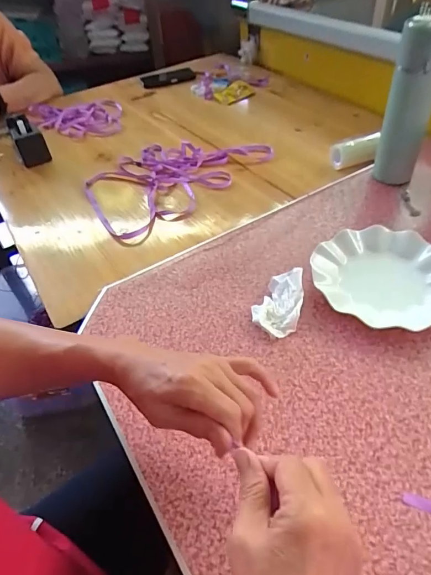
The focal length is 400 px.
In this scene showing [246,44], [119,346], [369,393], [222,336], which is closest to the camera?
[119,346]

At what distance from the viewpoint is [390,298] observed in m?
0.513

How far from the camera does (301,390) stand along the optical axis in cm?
44.0

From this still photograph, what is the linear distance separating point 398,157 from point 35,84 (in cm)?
108.0

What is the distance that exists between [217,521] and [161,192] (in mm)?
593

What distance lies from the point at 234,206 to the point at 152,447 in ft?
1.697

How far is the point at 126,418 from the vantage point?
0.432 metres

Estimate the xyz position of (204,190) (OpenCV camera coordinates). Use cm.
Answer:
(-2.1, -19.2, 79.5)

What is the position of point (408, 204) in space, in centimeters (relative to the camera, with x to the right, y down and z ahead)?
(31.2, -13.5, 64.8)

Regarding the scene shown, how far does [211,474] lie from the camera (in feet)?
1.266

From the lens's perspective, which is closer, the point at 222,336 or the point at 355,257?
the point at 222,336

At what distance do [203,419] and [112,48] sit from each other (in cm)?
246.3

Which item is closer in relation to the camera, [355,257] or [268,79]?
[355,257]

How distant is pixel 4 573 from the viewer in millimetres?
248

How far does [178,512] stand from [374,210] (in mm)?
518

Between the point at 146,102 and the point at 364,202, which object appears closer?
the point at 364,202

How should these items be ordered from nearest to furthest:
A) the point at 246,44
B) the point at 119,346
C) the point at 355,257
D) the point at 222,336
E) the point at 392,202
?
the point at 119,346, the point at 222,336, the point at 355,257, the point at 392,202, the point at 246,44

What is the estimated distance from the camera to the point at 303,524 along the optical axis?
0.776ft

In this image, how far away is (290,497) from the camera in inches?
9.92

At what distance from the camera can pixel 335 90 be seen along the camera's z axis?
3.753 ft

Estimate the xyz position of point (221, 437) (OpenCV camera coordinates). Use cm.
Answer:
(0.5, 11.8, 31.7)

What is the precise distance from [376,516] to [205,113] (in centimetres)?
97.4

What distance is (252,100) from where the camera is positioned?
1.127 meters
